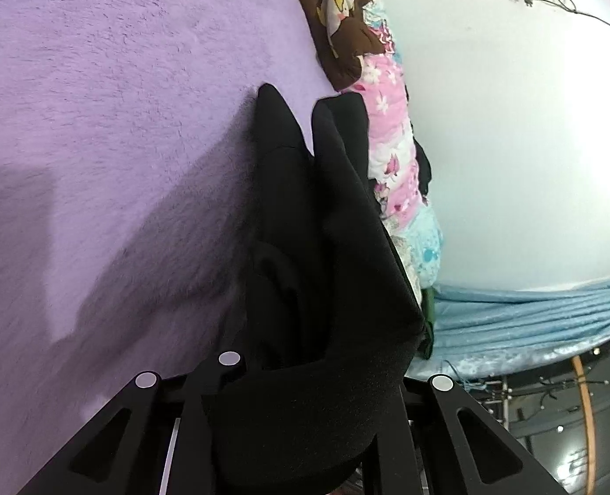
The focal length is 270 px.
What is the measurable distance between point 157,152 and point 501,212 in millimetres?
1548

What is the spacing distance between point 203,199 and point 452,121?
1.202 metres

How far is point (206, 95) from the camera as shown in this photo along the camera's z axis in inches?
7.47

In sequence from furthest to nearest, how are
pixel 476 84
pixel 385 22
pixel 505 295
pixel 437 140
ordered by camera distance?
pixel 505 295 > pixel 437 140 > pixel 476 84 > pixel 385 22

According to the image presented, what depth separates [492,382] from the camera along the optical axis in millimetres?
1151

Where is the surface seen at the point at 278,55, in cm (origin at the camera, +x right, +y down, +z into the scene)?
(-3.5, -28.1, 32.4)

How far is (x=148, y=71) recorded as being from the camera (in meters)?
0.130

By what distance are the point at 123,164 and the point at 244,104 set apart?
162 millimetres

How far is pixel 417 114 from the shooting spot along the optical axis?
3.320 feet

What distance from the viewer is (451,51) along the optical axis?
2.518ft

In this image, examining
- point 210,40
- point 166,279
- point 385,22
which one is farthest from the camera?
point 385,22

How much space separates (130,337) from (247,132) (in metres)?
0.210

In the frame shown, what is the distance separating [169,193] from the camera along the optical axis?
0.155m

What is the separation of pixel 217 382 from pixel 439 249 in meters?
1.213

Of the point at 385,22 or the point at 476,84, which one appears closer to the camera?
the point at 385,22

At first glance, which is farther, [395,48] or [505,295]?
[505,295]

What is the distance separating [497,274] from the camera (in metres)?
1.419

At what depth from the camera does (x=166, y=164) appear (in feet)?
0.502

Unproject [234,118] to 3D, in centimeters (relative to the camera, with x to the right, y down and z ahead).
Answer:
(-6.5, -12.1, 22.7)

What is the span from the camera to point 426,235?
1041 mm

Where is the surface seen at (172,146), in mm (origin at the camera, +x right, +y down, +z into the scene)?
(-88, -68, 158)

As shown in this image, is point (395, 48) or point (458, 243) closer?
point (395, 48)

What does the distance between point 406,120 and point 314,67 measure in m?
0.541
